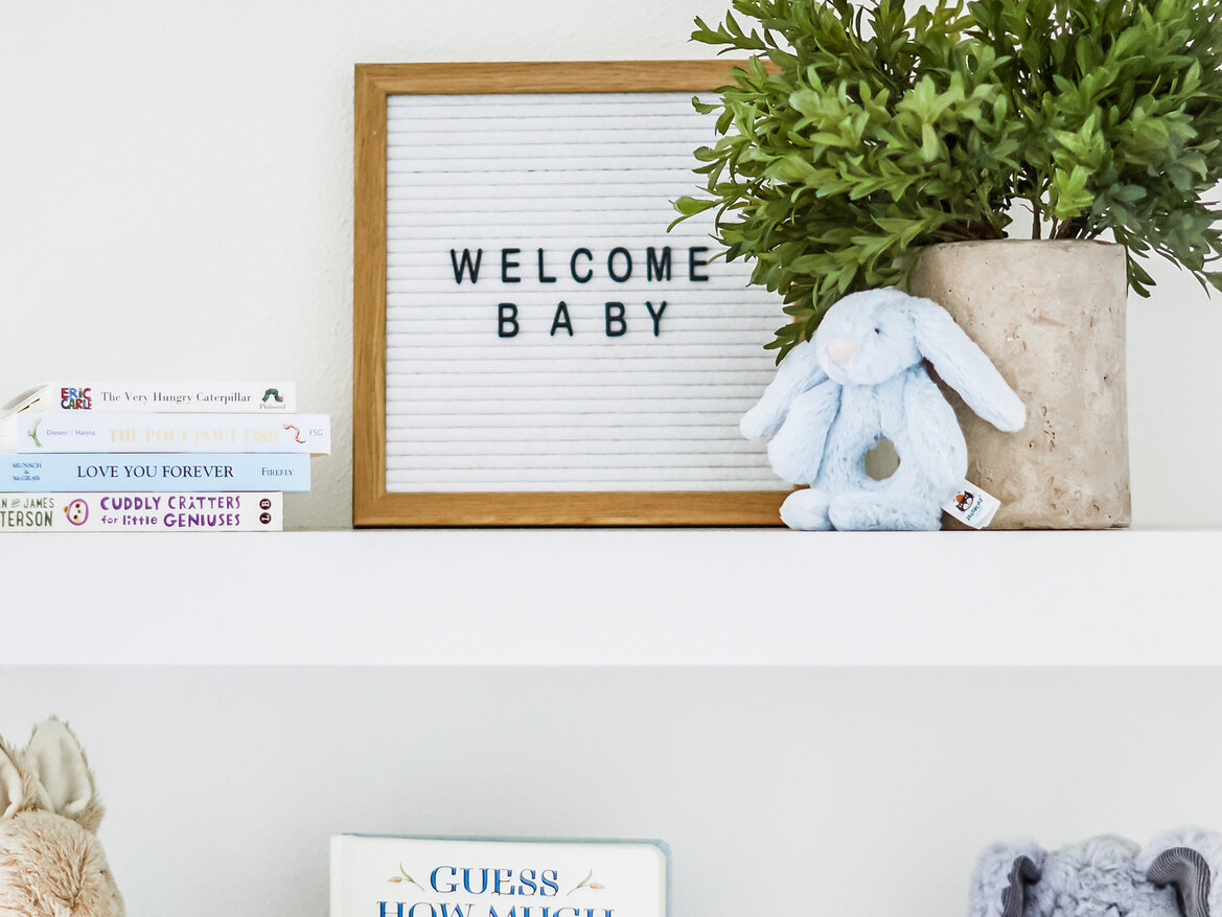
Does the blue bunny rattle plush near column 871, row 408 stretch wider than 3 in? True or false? True.
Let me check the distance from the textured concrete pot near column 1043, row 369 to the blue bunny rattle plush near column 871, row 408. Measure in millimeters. About 90 mm.
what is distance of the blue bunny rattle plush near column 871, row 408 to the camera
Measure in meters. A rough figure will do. Roughly 1.26 m.
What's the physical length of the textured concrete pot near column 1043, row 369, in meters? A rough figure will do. 0.15 m or so.
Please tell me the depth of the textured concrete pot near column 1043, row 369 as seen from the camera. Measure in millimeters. 1258 mm.
